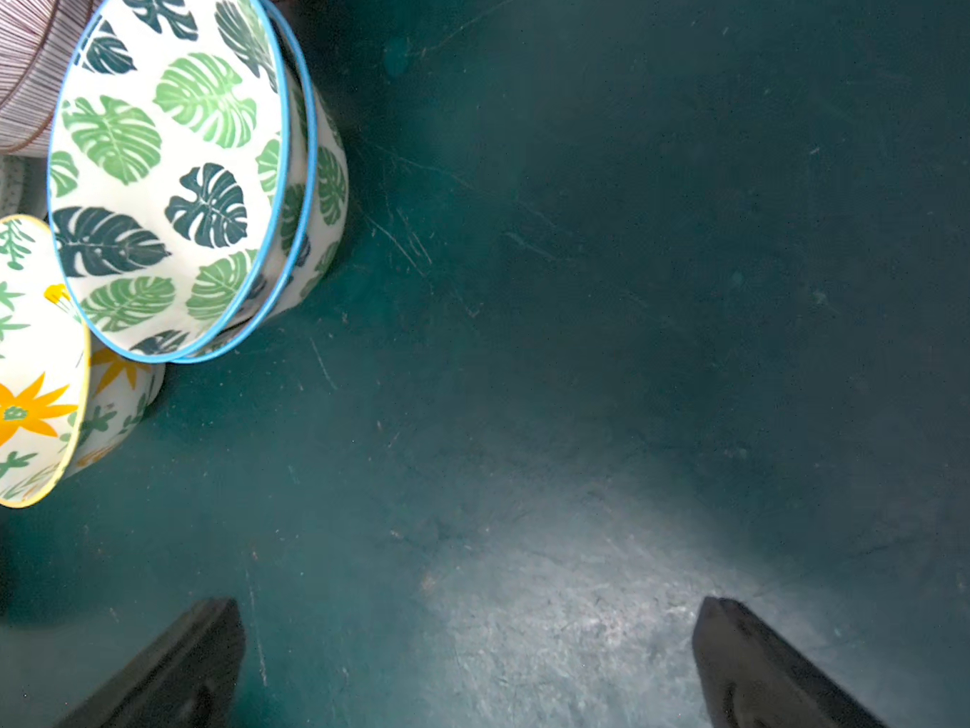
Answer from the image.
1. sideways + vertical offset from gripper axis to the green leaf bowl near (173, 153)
0.123 m to the left, then 0.069 m up
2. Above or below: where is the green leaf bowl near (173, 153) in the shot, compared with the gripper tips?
above
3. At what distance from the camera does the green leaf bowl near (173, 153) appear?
0.212 m
